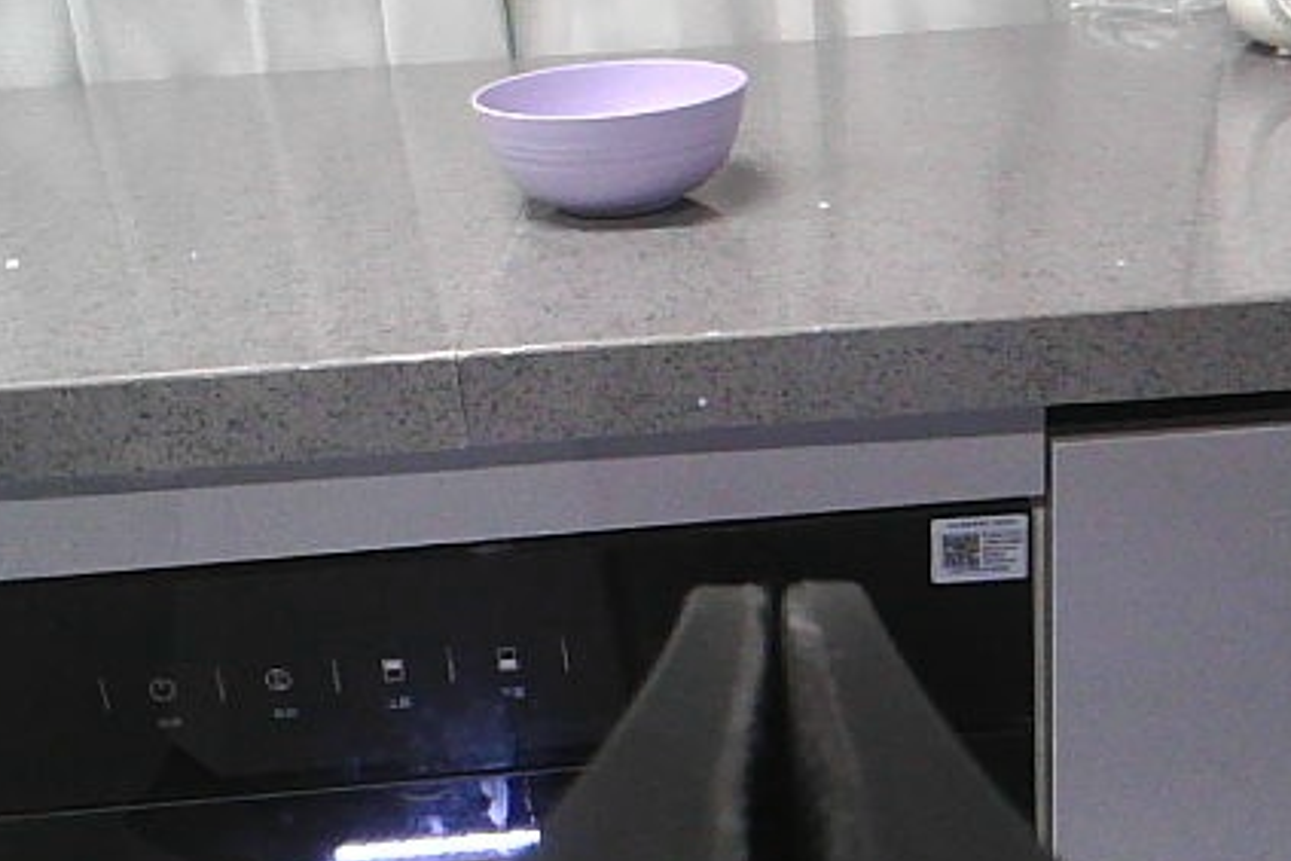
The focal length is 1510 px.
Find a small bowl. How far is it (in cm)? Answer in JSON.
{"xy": [608, 138], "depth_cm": 67.6}
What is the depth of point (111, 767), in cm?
64.3
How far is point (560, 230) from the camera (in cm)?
71.1
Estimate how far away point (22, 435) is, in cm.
57.0
